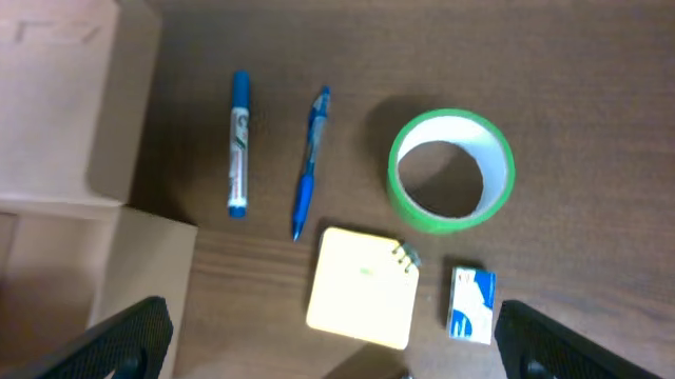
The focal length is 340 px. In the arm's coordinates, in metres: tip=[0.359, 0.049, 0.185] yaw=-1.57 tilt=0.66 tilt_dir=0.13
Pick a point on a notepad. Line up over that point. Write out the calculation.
Notepad: at (366, 277)
Going straight down, the gripper lands at: (358, 284)
Gap right in the image ≈ 0.007 m
Gap up in the image ≈ 0.005 m
Image right, in the arm's axes = (cos(yaw), sin(yaw)) = (cos(-1.57), sin(-1.57)) = (0.001, -1.000)
Image up, in the arm's axes = (-sin(yaw), cos(yaw)) = (1.000, 0.001)
Move = gap right · image right + gap up · image up = 0.007 · (0.001, -1.000) + 0.005 · (1.000, 0.001) = (0.005, -0.007) m
Target = tip + move = (0.359, 0.049) + (0.005, -0.007) = (0.364, 0.042) m
Length of the move = √(0.005² + (-0.007)²) = 0.009 m
Lined up already (within 0.02 m)? 0.009 < 0.02, so yes
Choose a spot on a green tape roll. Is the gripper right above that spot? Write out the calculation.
Green tape roll: at (456, 126)
Going straight down, the gripper lands at: (358, 284)
Gap right in the image ≈ 0.079 m
Gap up in the image ≈ 0.122 m
Image right, in the arm's axes = (cos(yaw), sin(yaw)) = (cos(-1.57), sin(-1.57)) = (0.001, -1.000)
Image up, in the arm's axes = (-sin(yaw), cos(yaw)) = (1.000, 0.001)
Move = gap right · image right + gap up · image up = 0.079 · (0.001, -1.000) + 0.122 · (1.000, 0.001) = (0.122, -0.079) m
Target = tip + move = (0.359, 0.049) + (0.122, -0.079) = (0.481, -0.030) m
Length of the move = √(0.122² + (-0.079)²) = 0.145 m
Lined up (within 0.02 m)? 0.145 ≥ 0.02, so no
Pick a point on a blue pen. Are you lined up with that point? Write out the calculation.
Blue pen: at (320, 108)
Going straight down, the gripper lands at: (358, 284)
Gap right in the image ≈ -0.033 m
Gap up in the image ≈ 0.154 m
Image right, in the arm's axes = (cos(yaw), sin(yaw)) = (cos(-1.57), sin(-1.57)) = (0.001, -1.000)
Image up, in the arm's axes = (-sin(yaw), cos(yaw)) = (1.000, 0.001)
Move = gap right · image right + gap up · image up = -0.033 · (0.001, -1.000) + 0.154 · (1.000, 0.001) = (0.154, 0.033) m
Target = tip + move = (0.359, 0.049) + (0.154, 0.033) = (0.513, 0.082) m
Length of the move = √(0.154² + 0.033²) = 0.157 m
Lined up (within 0.02 m)? 0.157 ≥ 0.02, so no
